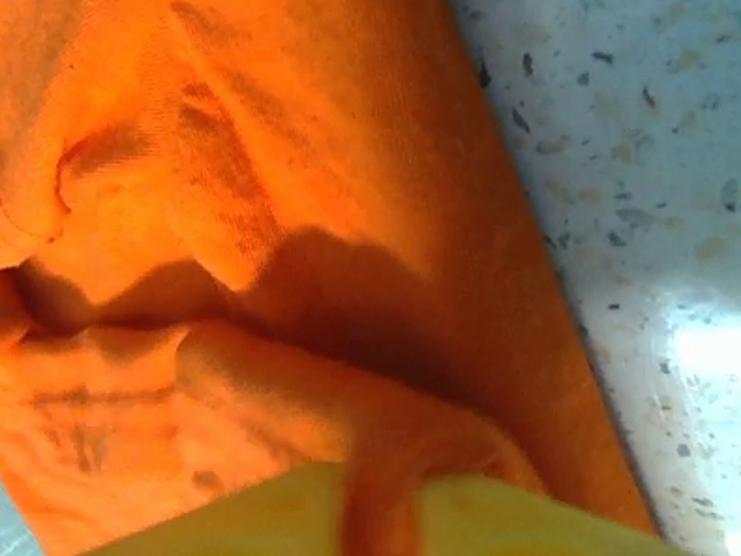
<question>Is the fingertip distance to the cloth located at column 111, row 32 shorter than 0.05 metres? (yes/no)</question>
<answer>No.</answer>
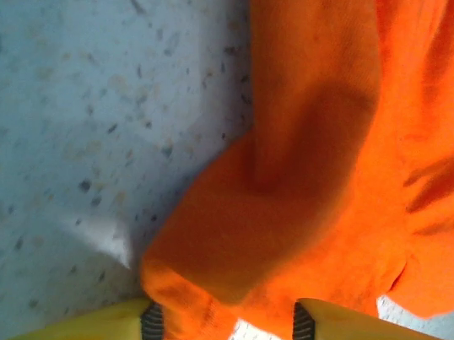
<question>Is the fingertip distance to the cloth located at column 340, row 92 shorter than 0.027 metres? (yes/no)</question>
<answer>No.</answer>
